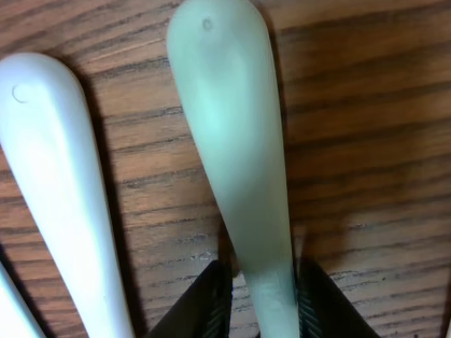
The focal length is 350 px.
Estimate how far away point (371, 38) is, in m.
0.076
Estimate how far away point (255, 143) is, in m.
0.078
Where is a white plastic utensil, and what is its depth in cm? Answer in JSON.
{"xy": [32, 93], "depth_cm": 7.5}
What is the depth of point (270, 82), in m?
0.076
